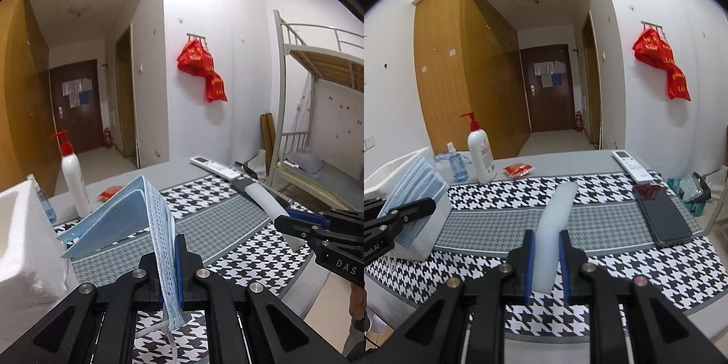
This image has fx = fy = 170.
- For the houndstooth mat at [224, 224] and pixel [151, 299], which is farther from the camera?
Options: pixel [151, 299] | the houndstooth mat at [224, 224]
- the houndstooth mat at [224, 224]
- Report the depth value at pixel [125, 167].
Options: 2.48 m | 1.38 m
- 2.48 m
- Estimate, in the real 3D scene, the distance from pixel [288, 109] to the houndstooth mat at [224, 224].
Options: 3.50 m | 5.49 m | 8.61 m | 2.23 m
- 2.23 m
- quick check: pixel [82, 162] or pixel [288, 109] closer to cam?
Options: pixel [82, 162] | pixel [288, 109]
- pixel [288, 109]
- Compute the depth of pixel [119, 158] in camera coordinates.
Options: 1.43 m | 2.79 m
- 2.79 m
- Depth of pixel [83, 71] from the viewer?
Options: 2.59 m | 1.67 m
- 2.59 m
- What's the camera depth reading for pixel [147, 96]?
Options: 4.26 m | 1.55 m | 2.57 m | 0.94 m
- 1.55 m
